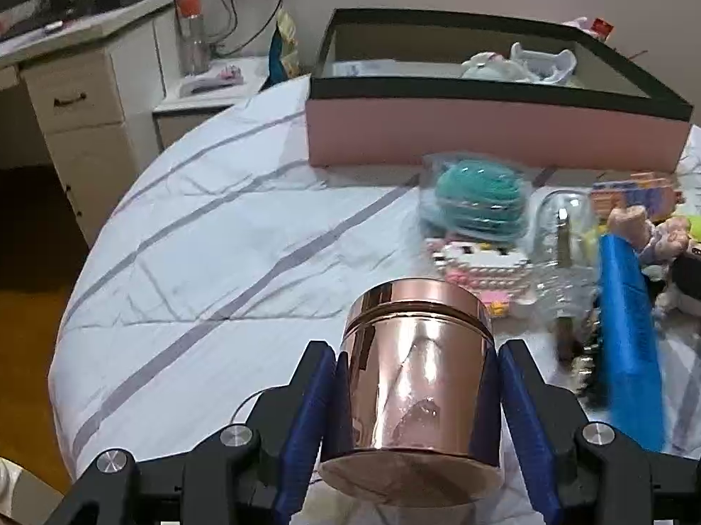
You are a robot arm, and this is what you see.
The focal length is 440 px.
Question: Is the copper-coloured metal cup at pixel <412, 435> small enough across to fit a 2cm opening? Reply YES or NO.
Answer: NO

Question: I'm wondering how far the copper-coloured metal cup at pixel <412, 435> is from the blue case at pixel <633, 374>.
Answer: Just about 8.8cm.

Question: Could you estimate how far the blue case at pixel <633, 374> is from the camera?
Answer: 13.0cm.

